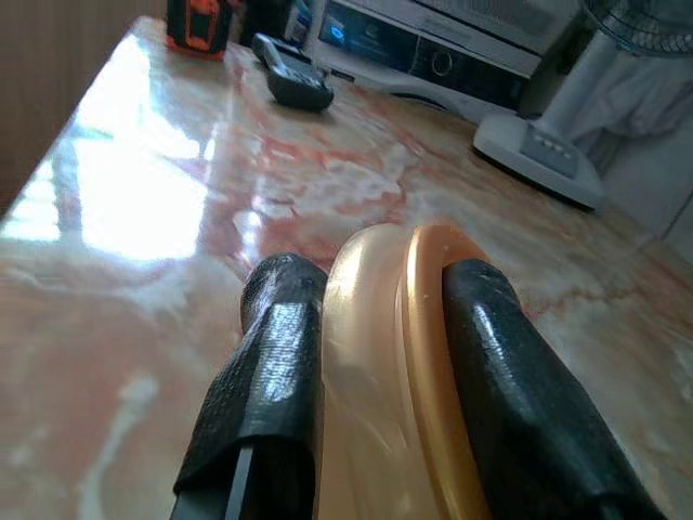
Which one's nearer, the point at (184, 368) or the point at (397, 303)? The point at (397, 303).
Of the point at (598, 90) and the point at (656, 319), which one is farther from the camera? The point at (598, 90).
how far away is the point at (397, 303) from the point at (192, 327) 19.1cm.
Which one is less deep in the scene, the point at (609, 339) or the point at (667, 152)? The point at (609, 339).
how far apart the point at (667, 152) and the point at (184, 368) 99.2cm.
The point at (192, 327) is less than 60cm from camera, true? Reply YES or NO. YES.
